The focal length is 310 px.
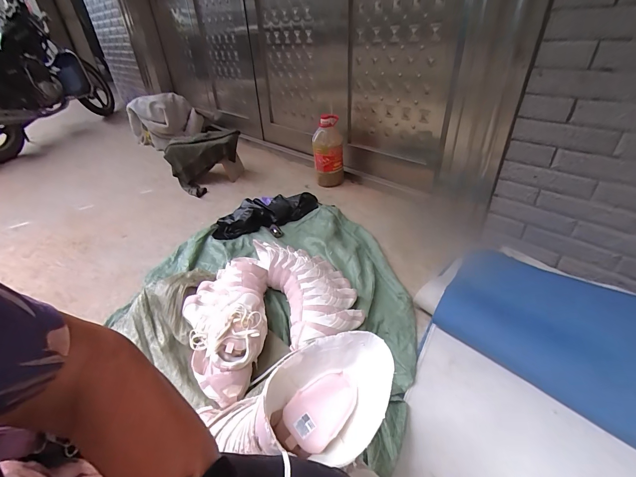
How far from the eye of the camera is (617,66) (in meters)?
0.747

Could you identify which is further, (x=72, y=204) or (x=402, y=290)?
(x=72, y=204)

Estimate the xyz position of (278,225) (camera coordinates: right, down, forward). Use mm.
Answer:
(-175, -57, 1375)

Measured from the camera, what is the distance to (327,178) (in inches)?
63.75

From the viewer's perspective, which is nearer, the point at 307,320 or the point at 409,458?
the point at 409,458

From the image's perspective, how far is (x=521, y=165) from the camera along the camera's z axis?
966 millimetres

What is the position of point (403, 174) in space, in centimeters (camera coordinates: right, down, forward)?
(44.6, -33.4, 160.3)

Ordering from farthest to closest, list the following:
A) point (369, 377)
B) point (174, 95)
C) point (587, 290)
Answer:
point (174, 95) → point (587, 290) → point (369, 377)

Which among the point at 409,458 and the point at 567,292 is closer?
the point at 409,458

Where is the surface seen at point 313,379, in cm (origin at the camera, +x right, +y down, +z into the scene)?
(-0.7, 21.9, 47.8)

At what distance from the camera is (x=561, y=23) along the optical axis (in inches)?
30.81

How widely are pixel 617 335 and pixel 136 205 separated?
2068 mm

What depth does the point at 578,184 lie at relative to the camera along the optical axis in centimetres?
89.2

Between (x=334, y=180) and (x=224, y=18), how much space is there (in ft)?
5.012

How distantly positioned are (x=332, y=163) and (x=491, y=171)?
71.2 cm

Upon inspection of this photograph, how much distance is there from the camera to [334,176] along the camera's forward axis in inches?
62.78

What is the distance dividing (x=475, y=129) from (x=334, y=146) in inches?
23.29

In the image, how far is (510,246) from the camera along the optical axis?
1.085 metres

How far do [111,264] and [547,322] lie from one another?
5.115ft

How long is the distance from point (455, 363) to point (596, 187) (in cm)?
63.6

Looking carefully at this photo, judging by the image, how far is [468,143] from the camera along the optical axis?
128.8cm

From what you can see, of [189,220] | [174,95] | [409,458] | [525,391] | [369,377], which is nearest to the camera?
[369,377]

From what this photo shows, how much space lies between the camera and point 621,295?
830 millimetres
